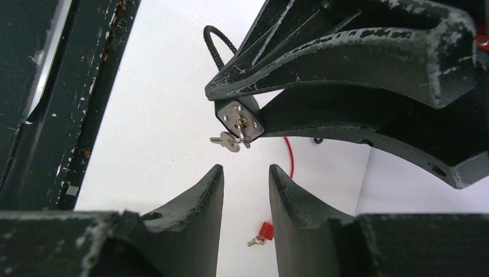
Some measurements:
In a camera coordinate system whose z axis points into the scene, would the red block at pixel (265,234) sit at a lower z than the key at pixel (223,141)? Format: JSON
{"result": "no"}

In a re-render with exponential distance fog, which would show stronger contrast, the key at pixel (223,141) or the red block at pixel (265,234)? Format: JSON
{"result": "the key"}

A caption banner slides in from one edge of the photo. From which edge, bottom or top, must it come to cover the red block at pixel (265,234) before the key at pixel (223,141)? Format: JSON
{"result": "bottom"}

